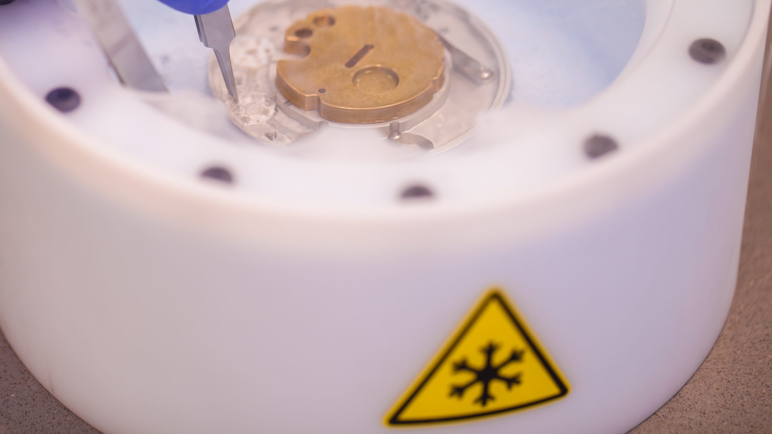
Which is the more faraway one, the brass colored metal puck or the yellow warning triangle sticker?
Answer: brass colored metal puck
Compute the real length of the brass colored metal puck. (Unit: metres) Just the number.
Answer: 0.051
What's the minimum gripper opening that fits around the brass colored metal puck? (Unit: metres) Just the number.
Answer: 0.036
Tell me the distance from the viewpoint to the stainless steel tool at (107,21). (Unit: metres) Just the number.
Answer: 0.351
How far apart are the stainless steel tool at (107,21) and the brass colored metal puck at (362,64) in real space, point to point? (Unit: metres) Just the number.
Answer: 0.108
